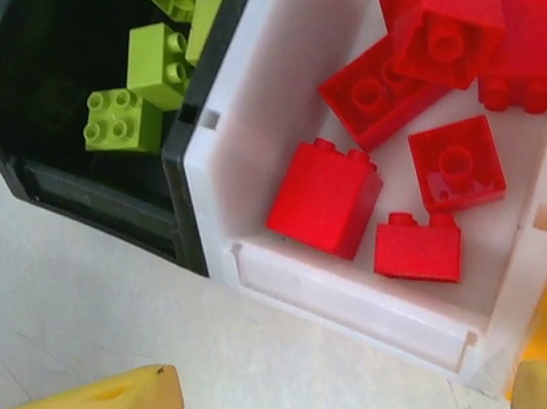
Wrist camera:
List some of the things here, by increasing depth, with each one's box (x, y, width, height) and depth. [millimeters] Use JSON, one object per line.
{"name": "red toy brick", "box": [374, 212, 87, 70], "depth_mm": 193}
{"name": "red toy brick", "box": [410, 116, 96, 98], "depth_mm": 206}
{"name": "red toy brick", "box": [267, 139, 116, 121], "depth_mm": 206}
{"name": "red toy brick", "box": [318, 37, 133, 113], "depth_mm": 225}
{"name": "green toy brick", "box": [127, 24, 63, 87], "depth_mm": 243}
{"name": "green toy brick", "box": [83, 88, 80, 66], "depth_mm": 257}

